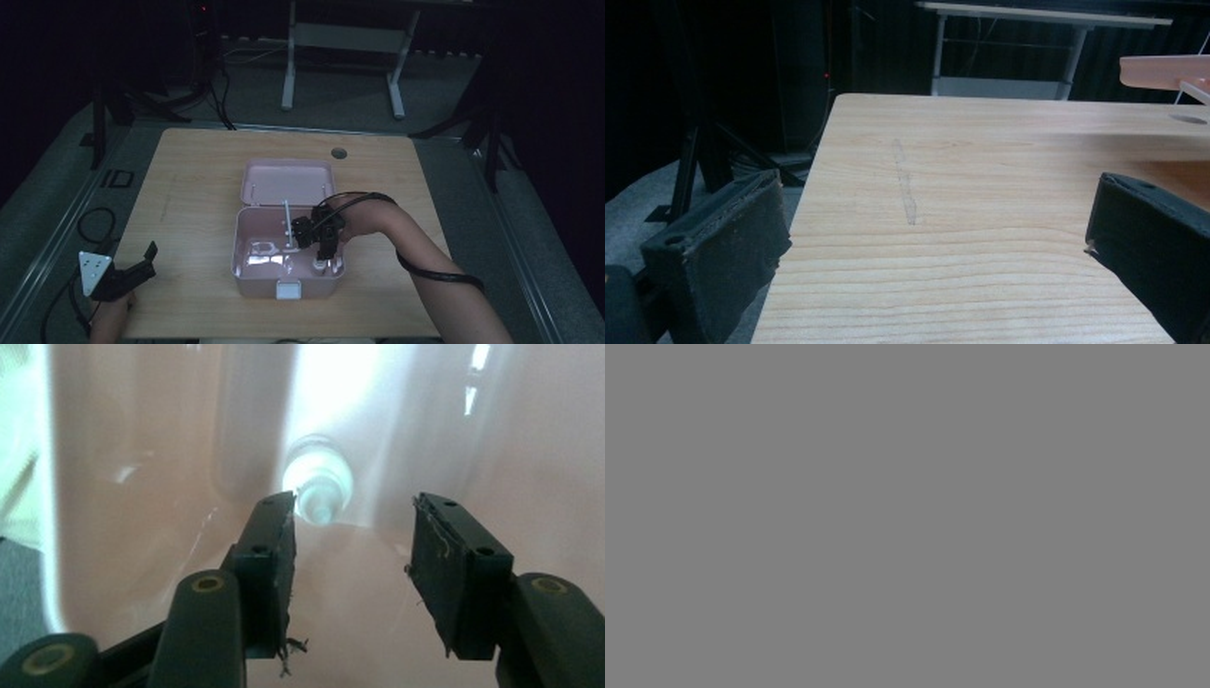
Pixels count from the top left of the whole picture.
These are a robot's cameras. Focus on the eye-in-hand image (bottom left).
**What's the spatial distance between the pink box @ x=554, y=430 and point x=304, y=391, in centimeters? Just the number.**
13.3

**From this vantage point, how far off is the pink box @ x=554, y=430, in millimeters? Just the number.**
188

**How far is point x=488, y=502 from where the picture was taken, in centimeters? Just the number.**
20.5

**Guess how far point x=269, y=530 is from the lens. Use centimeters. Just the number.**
8.7

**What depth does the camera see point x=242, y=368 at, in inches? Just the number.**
7.2

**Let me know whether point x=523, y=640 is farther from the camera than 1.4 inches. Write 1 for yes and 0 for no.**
1

